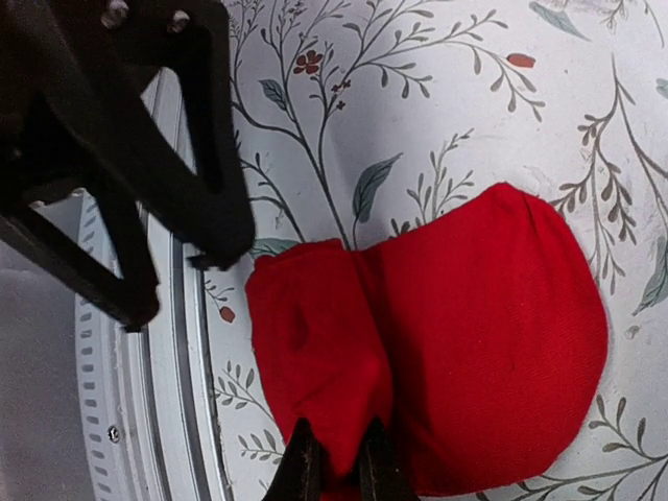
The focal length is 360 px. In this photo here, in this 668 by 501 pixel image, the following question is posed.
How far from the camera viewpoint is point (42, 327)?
8.77 inches

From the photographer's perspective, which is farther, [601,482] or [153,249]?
[153,249]

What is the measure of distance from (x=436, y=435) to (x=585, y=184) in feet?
0.300

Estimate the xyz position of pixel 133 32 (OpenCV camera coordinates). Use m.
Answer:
(-0.049, -0.052, 0.065)

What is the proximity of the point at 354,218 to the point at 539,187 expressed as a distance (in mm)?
65

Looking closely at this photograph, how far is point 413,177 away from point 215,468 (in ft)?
0.469

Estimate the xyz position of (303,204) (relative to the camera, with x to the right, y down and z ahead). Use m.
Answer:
(-0.013, -0.017, 0.136)

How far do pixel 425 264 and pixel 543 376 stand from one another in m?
0.050

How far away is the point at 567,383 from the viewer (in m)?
0.080

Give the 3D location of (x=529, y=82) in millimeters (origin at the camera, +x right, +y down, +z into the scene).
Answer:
(72, -61, 108)

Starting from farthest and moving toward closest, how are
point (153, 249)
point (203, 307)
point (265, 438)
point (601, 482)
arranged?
point (153, 249), point (203, 307), point (265, 438), point (601, 482)

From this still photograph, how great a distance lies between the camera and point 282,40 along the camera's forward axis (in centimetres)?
16.7

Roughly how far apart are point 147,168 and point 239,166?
29mm

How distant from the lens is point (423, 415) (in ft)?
0.315

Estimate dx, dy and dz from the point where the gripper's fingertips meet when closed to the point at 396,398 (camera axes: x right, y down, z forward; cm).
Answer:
(1.7, -0.7, 0.8)

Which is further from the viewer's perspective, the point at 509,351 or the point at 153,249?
the point at 153,249

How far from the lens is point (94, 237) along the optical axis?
20.0cm

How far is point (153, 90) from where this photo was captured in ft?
0.697

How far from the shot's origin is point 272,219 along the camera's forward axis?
141 mm

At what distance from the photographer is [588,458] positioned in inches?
2.97

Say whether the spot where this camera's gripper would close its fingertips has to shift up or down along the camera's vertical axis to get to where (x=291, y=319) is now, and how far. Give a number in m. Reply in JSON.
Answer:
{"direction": "up", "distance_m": 0.032}

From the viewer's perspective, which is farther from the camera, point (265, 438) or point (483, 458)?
point (265, 438)

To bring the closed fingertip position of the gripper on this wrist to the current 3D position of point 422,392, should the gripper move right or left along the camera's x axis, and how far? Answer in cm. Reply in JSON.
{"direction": "right", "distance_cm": 2.4}

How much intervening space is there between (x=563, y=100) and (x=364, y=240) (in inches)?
3.52

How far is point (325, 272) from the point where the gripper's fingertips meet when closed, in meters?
0.047

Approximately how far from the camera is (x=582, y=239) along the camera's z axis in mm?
92

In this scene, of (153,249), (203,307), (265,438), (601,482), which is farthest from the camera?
(153,249)
